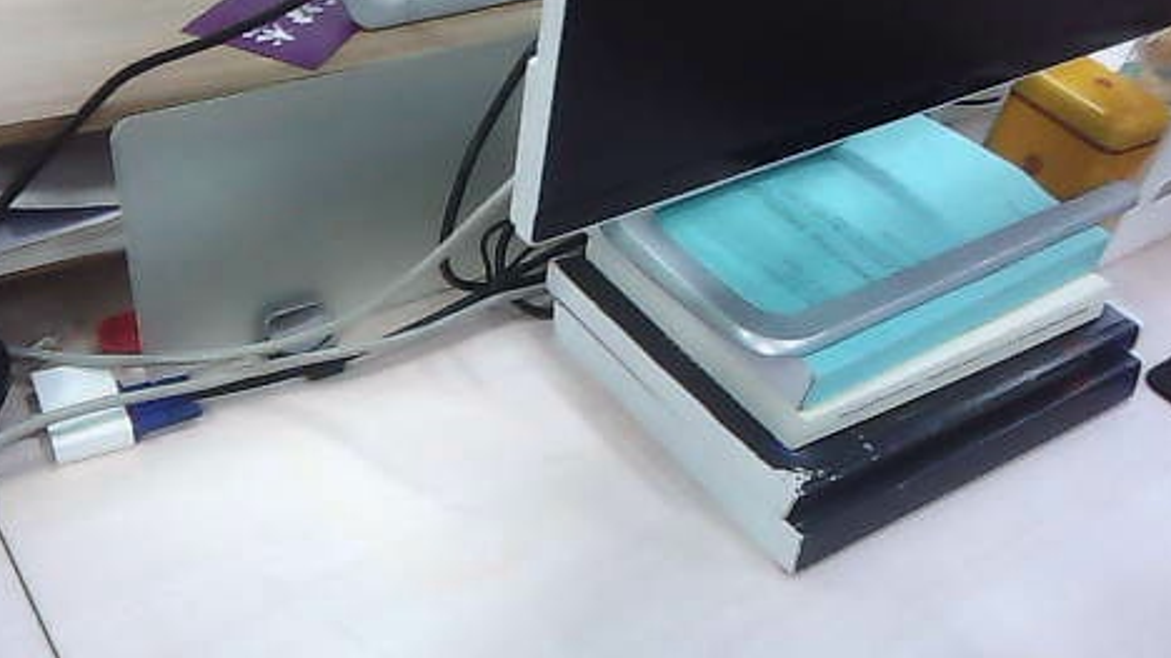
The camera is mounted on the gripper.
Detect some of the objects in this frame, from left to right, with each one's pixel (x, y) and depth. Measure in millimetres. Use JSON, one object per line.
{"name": "silver laptop", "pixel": [238, 211], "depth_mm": 586}
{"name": "thick black book", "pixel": [804, 504], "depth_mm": 557}
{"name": "teal book", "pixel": [811, 231], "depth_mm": 624}
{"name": "yellow box", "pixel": [1077, 126], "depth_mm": 701}

